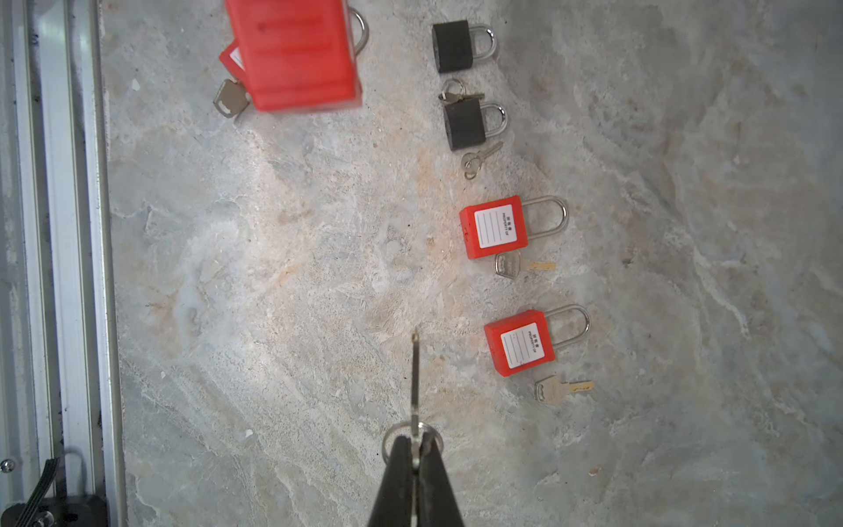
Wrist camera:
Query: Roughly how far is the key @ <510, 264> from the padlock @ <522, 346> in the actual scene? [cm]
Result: roughly 6.4 cm
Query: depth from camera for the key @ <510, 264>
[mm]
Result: roughly 253 mm
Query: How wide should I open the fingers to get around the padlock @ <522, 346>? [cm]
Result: roughly 4.1 cm
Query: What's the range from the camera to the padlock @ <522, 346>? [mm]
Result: roughly 238 mm
